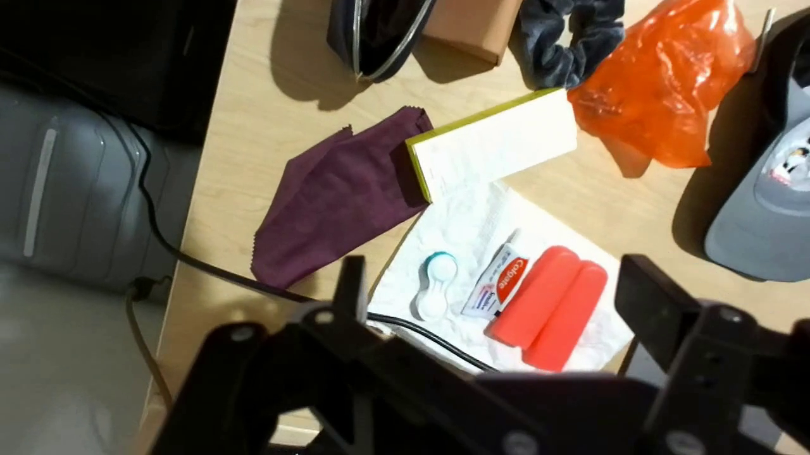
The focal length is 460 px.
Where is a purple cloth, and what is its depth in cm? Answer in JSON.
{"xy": [347, 193], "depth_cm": 39.4}
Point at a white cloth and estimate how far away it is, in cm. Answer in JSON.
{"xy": [465, 225], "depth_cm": 42.3}
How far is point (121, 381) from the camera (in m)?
0.779
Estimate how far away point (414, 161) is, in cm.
37.3
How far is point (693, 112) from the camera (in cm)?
36.7
